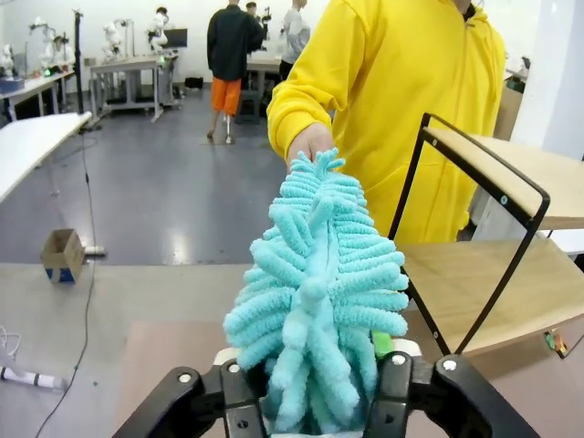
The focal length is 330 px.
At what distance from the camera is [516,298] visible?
0.39 meters

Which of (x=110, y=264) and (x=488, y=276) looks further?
(x=110, y=264)

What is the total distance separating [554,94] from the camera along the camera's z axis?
1316 mm

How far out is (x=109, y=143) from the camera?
3216 millimetres

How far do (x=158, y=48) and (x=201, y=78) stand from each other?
1294 millimetres

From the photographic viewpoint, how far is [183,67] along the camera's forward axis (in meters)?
4.91

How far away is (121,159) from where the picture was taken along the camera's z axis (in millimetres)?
2908

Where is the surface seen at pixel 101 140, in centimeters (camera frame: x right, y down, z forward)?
(-232.5, -112.9, 329.4)

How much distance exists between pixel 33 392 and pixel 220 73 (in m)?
3.19

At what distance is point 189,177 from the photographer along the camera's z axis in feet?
8.89

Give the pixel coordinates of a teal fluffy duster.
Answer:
[315,302]

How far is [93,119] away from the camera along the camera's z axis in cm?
363.9

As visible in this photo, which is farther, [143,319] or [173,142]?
[173,142]

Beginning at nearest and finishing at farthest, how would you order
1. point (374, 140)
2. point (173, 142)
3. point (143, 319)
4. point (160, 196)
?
point (374, 140) < point (143, 319) < point (160, 196) < point (173, 142)

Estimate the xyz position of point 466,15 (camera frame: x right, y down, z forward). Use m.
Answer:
(0.349, -0.457, 0.512)

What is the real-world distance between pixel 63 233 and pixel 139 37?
430.3 centimetres

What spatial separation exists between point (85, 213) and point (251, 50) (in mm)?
2329

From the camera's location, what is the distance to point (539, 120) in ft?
4.84
